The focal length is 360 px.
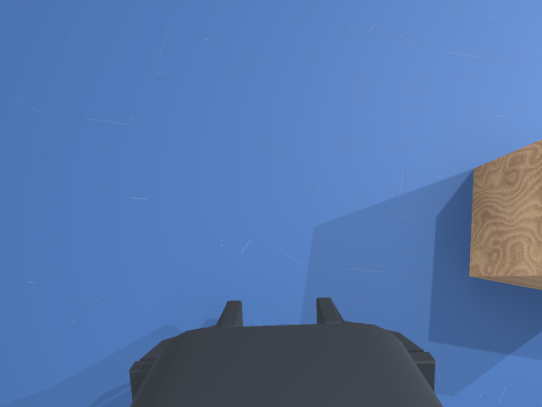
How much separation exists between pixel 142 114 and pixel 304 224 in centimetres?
10.4

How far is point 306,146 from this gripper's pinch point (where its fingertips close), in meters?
0.091

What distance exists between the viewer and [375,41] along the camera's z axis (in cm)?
22.1

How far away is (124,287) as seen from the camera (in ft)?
0.563

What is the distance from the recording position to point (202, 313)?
174 millimetres

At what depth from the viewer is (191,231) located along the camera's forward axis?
18.2 centimetres

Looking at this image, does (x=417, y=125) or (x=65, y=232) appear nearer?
(x=65, y=232)

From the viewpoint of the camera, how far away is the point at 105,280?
6.74 inches

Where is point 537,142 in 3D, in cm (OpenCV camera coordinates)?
(12.6, -2.9, 17.0)

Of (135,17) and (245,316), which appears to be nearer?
(245,316)

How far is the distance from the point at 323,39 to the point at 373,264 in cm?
13.5

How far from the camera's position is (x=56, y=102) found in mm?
185

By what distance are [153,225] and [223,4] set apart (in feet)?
0.442

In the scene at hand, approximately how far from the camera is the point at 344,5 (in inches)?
8.77

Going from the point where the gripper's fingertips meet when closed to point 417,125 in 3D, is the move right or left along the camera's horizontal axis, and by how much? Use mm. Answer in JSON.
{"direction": "right", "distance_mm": 83}

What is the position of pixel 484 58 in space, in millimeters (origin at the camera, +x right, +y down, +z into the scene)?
(137, -93, 230)

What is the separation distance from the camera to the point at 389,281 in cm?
19.1

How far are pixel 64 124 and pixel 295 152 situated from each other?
0.394 feet

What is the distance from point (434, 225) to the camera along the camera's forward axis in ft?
0.661

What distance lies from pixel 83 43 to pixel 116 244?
110 mm

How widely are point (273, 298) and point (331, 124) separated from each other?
101mm

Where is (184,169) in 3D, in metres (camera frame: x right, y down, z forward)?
(-0.045, -0.018, 0.187)

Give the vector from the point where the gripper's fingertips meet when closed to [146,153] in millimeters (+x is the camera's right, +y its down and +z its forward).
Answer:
(-68, -76, 20)

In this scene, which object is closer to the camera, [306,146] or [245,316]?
[245,316]
